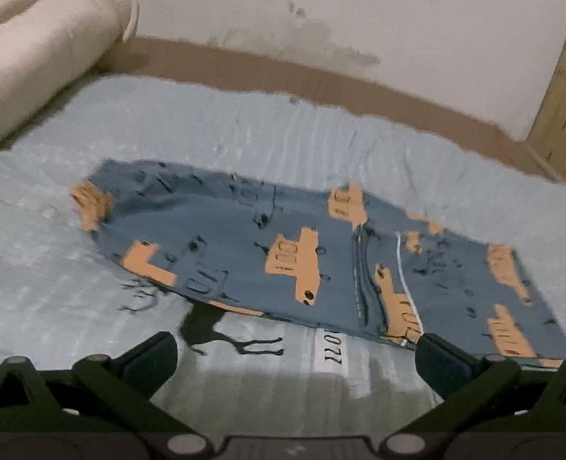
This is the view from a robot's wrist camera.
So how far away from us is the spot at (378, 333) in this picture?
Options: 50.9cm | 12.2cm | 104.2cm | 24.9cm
24.9cm
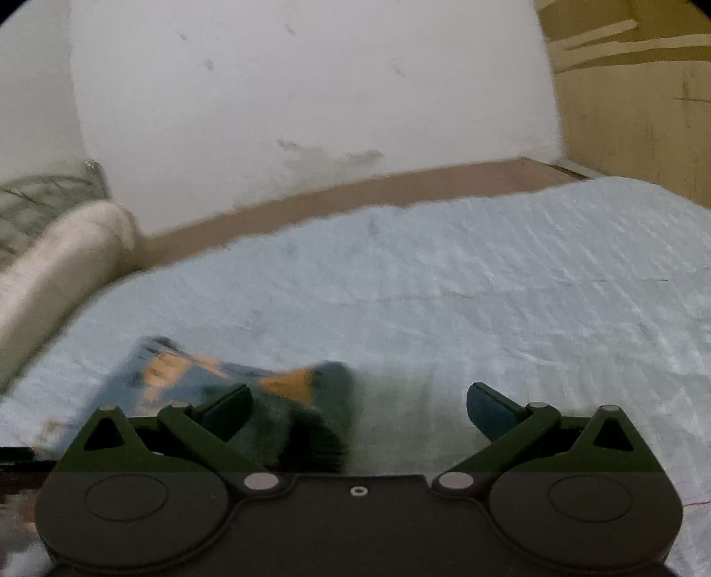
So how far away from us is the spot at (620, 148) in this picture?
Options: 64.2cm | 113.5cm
64.2cm
